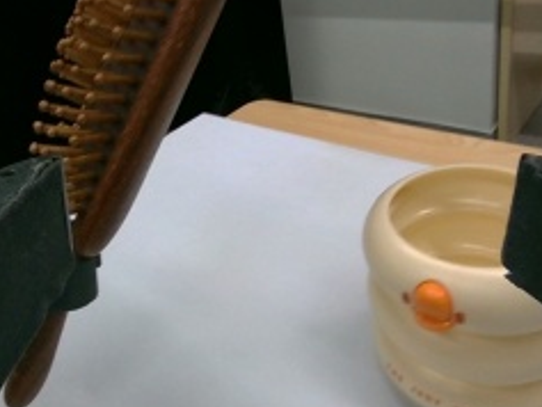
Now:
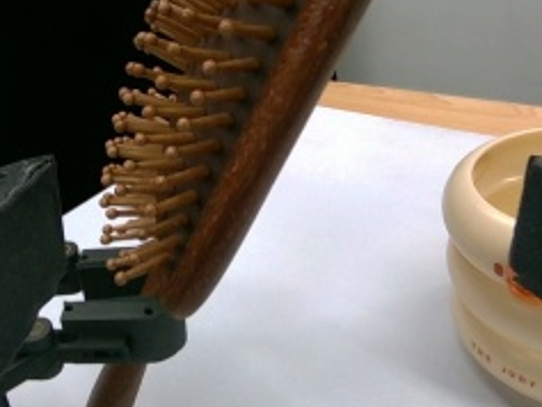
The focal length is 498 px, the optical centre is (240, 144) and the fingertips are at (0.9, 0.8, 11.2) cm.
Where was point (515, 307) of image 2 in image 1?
[424, 334]
